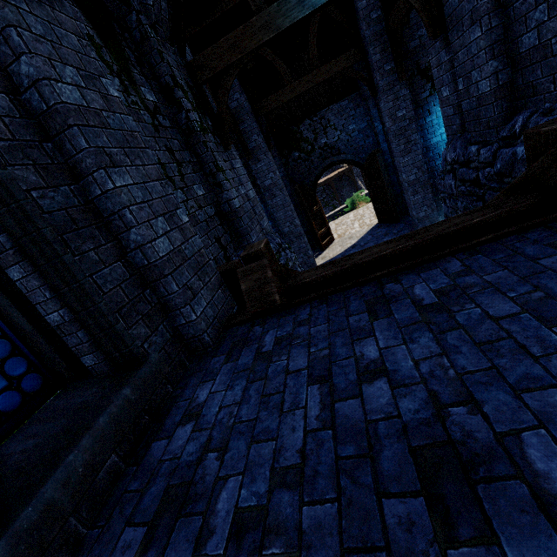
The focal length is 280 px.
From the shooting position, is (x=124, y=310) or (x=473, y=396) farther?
(x=124, y=310)

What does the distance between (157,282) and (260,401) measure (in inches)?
64.0

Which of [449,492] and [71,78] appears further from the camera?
[71,78]

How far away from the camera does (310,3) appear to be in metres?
4.87

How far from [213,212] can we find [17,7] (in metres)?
3.13

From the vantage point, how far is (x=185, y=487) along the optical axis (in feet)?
5.60

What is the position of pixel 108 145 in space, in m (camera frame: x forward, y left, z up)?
(2.66, 1.62, 1.27)

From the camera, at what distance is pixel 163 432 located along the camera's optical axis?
2.27 m

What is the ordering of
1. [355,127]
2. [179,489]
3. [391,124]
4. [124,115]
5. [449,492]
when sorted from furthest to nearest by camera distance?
[355,127]
[391,124]
[124,115]
[179,489]
[449,492]

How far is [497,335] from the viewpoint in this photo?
1.72 meters

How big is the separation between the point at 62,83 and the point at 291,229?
32.2 ft

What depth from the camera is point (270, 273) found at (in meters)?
2.94

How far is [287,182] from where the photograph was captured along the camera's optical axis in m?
13.9

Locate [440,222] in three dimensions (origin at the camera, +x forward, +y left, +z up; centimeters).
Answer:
(298, -174, 60)

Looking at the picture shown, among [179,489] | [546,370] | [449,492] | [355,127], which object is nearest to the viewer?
[449,492]

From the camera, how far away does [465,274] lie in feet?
7.87

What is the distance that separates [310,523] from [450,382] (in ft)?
3.37

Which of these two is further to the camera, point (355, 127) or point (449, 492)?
point (355, 127)

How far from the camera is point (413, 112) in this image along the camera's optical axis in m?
9.70

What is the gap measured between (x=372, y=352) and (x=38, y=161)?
3.04 m

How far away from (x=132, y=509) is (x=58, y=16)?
4185mm

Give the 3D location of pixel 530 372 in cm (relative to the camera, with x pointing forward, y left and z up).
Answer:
(144, -130, -48)

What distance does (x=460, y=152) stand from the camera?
5.32m
